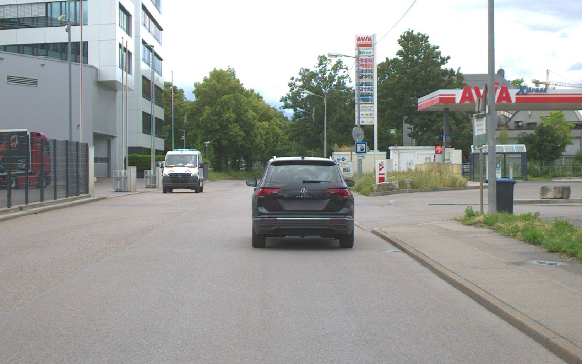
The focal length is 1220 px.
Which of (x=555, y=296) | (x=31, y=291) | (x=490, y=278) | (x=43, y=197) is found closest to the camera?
(x=555, y=296)

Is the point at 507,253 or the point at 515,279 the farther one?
the point at 507,253

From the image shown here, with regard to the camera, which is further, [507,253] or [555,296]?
[507,253]

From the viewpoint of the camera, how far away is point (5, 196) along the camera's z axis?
32636mm

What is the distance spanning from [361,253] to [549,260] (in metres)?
3.87

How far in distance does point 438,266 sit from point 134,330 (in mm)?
7355

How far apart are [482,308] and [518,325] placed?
4.65 feet

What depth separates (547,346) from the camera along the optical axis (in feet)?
33.9

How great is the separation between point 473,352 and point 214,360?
219 cm

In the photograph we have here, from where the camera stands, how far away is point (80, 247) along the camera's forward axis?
2212 cm

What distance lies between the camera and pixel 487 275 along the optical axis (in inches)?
625

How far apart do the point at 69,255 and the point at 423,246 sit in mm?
6100

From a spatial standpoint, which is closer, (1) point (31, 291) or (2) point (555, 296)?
(2) point (555, 296)

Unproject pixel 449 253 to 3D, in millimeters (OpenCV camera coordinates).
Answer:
(2525, 1135, 19442)

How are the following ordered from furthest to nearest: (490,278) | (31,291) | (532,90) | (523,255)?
(532,90) > (523,255) > (490,278) > (31,291)

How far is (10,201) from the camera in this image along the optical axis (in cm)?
3331

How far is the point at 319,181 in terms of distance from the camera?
67.0 feet

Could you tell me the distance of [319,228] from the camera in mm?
20319

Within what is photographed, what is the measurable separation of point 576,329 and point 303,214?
32.0 feet

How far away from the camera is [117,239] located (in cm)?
2435

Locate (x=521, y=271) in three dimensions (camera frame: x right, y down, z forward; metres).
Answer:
(3.08, 1.20, 16.31)

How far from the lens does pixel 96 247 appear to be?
22.1 metres

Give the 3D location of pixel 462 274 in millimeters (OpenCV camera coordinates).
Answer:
(2275, 1222, 16169)
